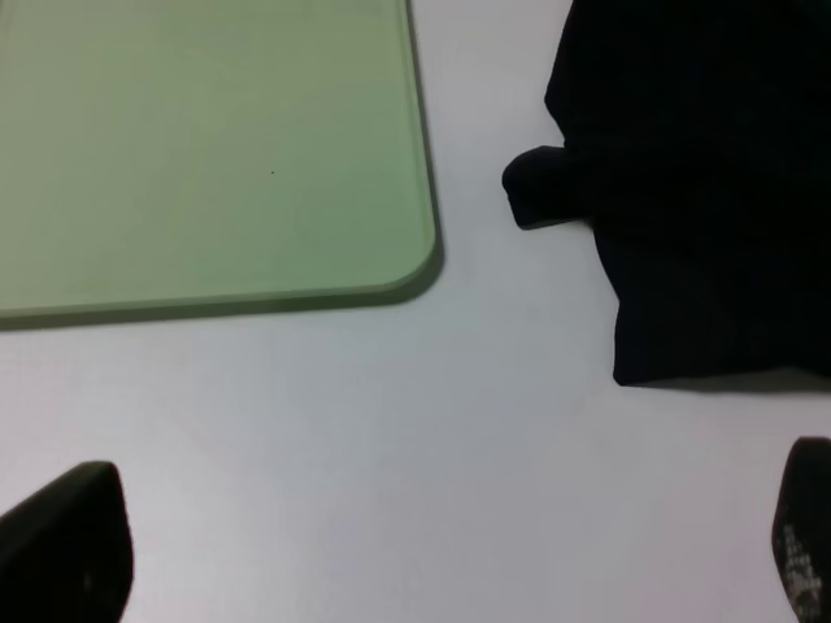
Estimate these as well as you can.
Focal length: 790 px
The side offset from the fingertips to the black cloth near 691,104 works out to 5.6 inches right.
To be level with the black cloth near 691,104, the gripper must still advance 13.2 inches.
